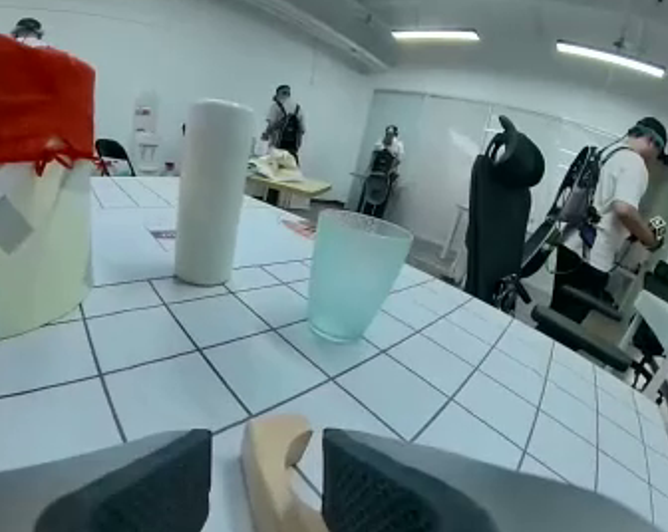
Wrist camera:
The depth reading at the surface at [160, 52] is 269.7 cm.
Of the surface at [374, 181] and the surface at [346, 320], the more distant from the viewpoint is the surface at [374, 181].
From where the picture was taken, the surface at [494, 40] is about 396.0 cm away.
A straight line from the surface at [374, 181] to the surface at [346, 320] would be 442.3 cm long.
